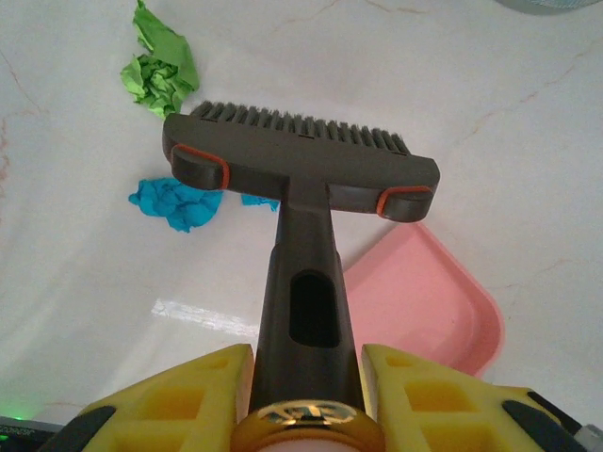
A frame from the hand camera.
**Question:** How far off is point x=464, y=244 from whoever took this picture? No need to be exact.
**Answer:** About 34 centimeters

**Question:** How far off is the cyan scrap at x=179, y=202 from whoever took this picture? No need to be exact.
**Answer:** About 28 centimeters

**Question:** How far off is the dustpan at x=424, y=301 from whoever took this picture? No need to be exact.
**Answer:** About 33 centimeters

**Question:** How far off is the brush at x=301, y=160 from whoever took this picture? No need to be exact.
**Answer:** About 17 centimeters

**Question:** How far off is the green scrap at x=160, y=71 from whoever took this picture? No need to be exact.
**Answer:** About 26 centimeters

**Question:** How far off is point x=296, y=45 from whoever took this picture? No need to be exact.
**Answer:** About 29 centimeters

